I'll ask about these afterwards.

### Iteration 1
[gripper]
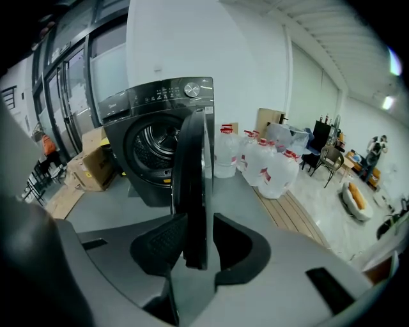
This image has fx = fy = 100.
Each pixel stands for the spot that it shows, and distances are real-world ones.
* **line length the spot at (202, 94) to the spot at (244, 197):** 82.4 centimeters
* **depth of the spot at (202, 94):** 35.8 centimeters
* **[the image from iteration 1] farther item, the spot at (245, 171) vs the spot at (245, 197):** The spot at (245, 171)
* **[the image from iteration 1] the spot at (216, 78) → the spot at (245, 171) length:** 112.0 centimeters

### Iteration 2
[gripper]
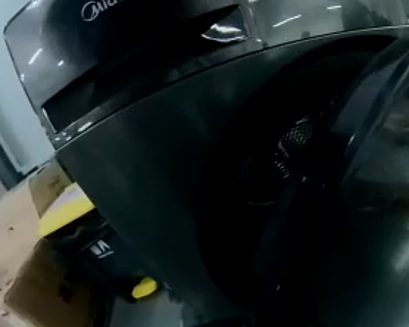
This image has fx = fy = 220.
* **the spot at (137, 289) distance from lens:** 93.0 centimeters
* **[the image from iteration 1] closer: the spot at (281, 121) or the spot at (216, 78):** The spot at (216, 78)

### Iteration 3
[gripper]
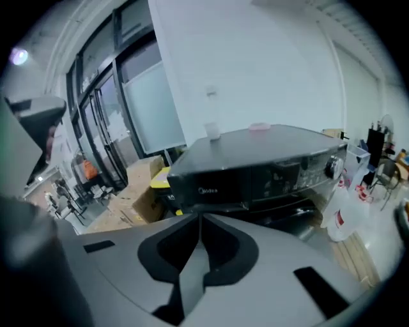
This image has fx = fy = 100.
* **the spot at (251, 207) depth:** 20.8 centimeters
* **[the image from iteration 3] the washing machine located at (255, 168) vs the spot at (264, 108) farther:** The spot at (264, 108)
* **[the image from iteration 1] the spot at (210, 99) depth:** 37.9 centimeters
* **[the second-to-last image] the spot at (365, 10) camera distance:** 15.5 centimeters
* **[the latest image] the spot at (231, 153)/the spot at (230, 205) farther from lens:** The spot at (231, 153)
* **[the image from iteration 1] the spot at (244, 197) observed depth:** 79.9 centimeters
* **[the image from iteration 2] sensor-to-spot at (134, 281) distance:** 95.6 centimeters
